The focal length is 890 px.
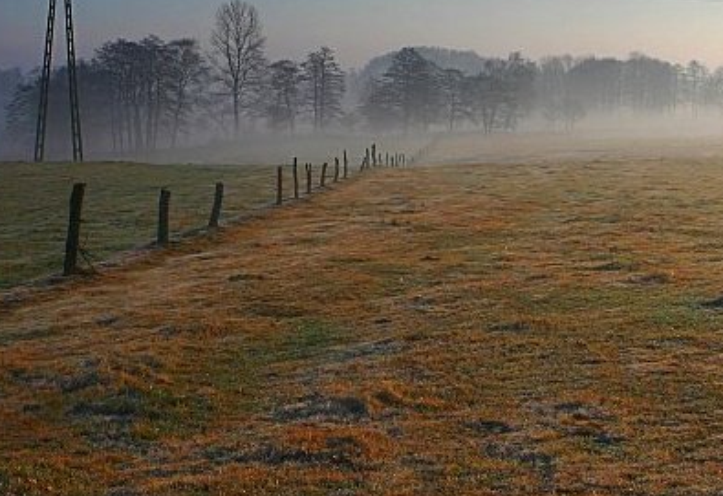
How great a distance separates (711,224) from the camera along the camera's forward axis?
32.0 meters

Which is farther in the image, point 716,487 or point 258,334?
point 258,334

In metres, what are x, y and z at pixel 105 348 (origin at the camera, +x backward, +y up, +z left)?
(-15.94, -1.79, 4.60)

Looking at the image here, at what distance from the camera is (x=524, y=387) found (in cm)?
1336

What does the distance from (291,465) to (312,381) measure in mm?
3736

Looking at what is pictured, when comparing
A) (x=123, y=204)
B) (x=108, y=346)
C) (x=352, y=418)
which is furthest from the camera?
(x=123, y=204)

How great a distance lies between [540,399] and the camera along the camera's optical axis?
12727mm

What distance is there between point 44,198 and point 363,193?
1672 centimetres

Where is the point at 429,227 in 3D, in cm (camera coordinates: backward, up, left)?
(-3272, 77, -241)

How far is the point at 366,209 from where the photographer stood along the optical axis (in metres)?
39.2

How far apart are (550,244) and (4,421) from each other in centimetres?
1901

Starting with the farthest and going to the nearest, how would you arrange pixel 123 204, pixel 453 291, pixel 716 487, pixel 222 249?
pixel 123 204, pixel 222 249, pixel 453 291, pixel 716 487

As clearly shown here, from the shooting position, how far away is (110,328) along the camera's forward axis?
17.9 m

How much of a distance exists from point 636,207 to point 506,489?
30034mm

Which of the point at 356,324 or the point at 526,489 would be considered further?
the point at 356,324

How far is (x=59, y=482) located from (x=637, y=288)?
46.4 ft

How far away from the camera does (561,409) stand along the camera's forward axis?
40.4ft

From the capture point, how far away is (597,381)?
13.5 meters

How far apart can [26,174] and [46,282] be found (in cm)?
3805

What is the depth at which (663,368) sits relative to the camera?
1404 centimetres

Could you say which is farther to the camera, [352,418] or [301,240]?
[301,240]

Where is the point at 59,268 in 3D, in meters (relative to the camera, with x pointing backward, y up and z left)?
(-25.78, -0.59, 8.86)

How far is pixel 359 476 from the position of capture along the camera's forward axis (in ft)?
33.1
